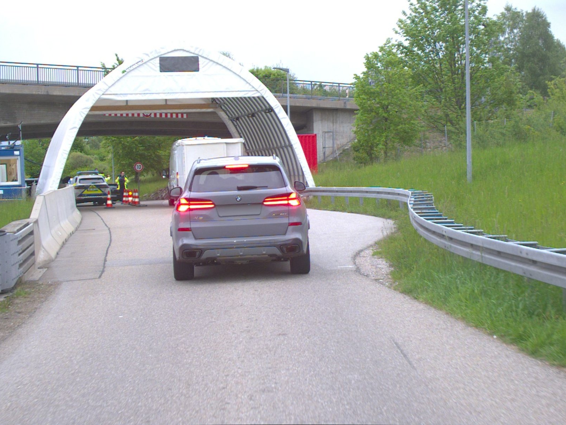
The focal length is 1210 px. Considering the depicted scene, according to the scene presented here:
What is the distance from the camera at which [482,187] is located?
33.2m

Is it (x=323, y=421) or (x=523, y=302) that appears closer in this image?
(x=323, y=421)

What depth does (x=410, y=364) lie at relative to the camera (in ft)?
31.8

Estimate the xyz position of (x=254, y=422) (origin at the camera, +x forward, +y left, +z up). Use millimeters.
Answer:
(7647, 180, -1313)

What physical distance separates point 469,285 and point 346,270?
5490 millimetres

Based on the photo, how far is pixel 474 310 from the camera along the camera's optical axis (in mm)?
12159

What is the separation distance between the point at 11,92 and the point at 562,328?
5643 centimetres

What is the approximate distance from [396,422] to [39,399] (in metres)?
2.87

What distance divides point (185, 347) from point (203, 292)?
505 cm

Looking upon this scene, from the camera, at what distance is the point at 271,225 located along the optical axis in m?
16.4

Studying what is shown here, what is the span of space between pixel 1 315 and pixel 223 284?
3.58 metres

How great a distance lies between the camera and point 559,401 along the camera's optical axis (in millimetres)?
7856

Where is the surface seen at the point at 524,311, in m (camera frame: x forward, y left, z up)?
(11.19, -2.23, -0.91)

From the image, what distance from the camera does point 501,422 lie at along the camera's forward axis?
24.1ft

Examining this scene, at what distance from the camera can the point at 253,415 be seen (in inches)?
310

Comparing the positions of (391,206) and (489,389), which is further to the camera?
(391,206)

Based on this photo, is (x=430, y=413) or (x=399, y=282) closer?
(x=430, y=413)

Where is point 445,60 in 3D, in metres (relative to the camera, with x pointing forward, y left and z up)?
(66.19, -8.91, 8.23)

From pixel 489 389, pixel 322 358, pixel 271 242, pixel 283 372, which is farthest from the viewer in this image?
pixel 271 242

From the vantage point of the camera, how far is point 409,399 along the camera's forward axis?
8267mm

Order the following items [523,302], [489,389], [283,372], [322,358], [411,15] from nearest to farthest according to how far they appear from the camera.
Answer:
[489,389], [283,372], [322,358], [523,302], [411,15]

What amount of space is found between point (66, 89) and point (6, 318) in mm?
52560

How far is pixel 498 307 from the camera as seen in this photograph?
38.4 feet
